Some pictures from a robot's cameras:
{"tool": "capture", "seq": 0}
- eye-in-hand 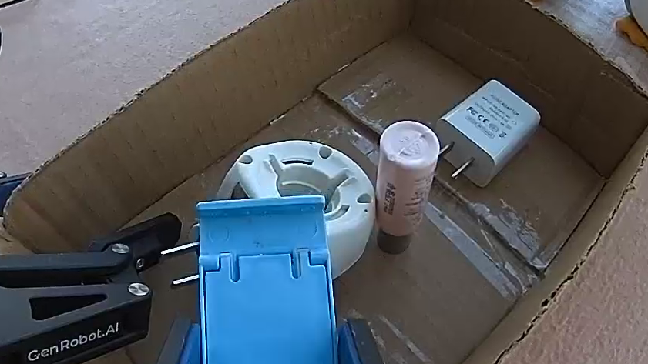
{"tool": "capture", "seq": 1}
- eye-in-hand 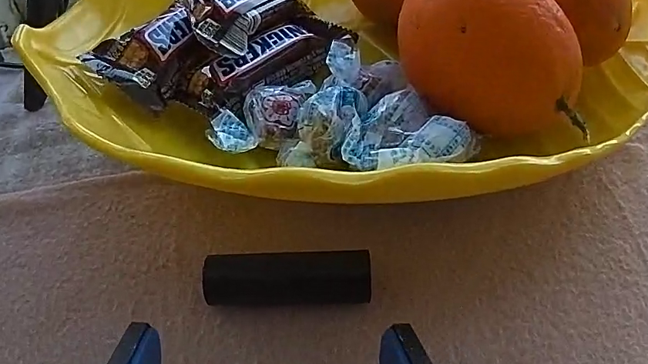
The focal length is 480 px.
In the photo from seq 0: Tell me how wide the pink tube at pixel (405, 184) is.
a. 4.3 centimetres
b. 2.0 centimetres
b
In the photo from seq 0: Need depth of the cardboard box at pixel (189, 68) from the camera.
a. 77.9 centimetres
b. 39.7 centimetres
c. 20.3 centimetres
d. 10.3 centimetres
c
